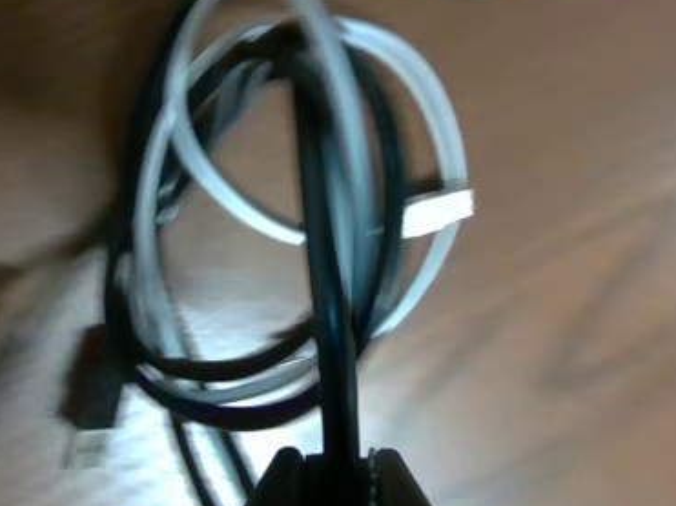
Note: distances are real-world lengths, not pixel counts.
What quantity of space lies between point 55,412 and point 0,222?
60 millimetres

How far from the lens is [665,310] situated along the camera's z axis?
275 millimetres

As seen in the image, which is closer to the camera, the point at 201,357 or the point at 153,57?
the point at 153,57

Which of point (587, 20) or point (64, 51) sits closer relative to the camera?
point (64, 51)

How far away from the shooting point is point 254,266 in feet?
0.643

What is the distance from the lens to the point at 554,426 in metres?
0.263

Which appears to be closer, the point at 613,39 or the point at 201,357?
the point at 201,357

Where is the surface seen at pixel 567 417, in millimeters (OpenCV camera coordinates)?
(104, 75, 264)

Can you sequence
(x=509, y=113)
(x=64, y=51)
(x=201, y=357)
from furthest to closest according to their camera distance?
(x=509, y=113) > (x=201, y=357) > (x=64, y=51)

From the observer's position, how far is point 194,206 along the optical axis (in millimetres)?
185

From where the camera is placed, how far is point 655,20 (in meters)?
0.239

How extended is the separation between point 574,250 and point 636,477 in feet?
0.438

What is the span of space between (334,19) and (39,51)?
0.281 ft

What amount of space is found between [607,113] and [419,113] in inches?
3.39

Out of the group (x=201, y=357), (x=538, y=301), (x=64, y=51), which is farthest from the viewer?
(x=538, y=301)

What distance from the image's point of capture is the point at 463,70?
8.32 inches

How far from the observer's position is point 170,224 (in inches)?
7.21

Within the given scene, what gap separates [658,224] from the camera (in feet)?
0.860

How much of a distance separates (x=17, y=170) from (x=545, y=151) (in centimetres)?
18.3

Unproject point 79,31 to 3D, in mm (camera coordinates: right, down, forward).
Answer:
(-71, -61, 165)

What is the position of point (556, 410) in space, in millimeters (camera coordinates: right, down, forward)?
(98, 71, 261)

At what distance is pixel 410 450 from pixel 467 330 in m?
0.053

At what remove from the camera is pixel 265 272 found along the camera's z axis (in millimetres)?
198
